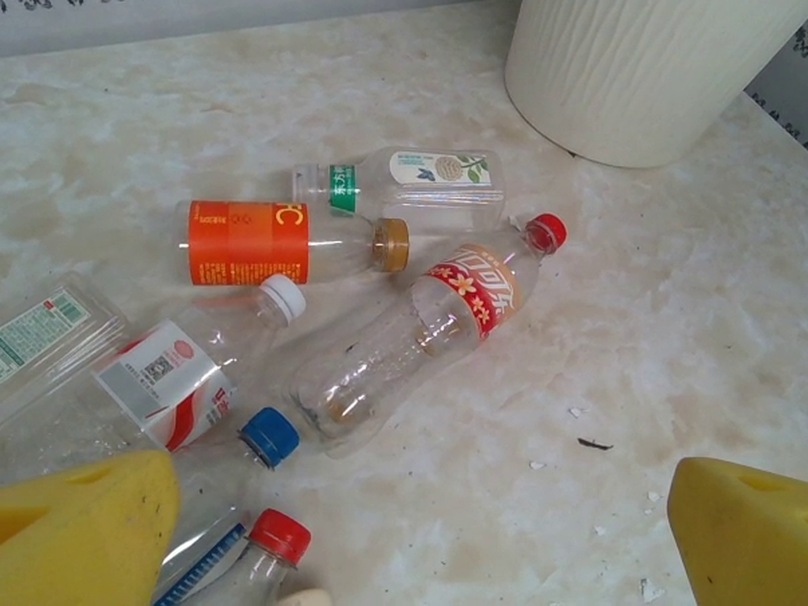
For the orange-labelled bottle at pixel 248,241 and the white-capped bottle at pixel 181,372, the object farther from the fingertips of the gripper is the orange-labelled bottle.
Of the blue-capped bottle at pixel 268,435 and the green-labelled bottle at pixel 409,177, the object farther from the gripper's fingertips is the green-labelled bottle.
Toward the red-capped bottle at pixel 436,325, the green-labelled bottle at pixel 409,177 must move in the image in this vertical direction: down.
